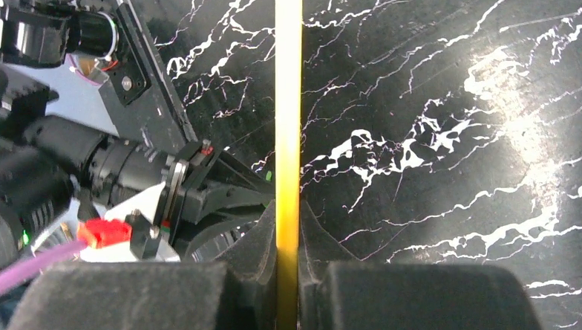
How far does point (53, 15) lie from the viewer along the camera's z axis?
1.241 ft

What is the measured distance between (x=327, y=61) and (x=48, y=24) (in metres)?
0.325

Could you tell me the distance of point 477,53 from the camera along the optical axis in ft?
0.881

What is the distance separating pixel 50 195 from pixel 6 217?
3.0 cm

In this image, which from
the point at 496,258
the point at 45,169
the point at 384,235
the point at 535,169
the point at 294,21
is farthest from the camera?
the point at 384,235

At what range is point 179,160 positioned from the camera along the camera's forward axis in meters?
0.222

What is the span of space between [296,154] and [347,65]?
0.868ft

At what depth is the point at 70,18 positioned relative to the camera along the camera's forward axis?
0.397 m

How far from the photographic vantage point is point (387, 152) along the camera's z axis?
31.9 cm

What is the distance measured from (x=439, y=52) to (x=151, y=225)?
0.268 m

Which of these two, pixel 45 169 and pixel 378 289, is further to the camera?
pixel 45 169

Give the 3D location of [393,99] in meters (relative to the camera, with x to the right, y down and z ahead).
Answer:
(0.099, -0.063, 0.308)

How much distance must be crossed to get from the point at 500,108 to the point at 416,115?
0.068 m

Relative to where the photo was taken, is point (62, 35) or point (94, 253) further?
point (62, 35)

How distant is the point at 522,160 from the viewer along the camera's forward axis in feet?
0.876

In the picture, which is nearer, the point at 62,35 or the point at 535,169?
the point at 535,169

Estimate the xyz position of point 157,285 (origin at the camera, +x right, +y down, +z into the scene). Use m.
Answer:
(-0.014, 0.012, 0.033)

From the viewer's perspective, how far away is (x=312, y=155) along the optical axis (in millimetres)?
360

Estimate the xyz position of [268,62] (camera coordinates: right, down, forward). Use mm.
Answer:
(-26, -116, 365)

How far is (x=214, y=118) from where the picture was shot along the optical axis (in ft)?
1.367

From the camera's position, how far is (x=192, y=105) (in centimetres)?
43.0

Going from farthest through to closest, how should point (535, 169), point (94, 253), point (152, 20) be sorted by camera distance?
point (152, 20)
point (535, 169)
point (94, 253)

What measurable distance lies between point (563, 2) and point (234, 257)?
30.6 cm
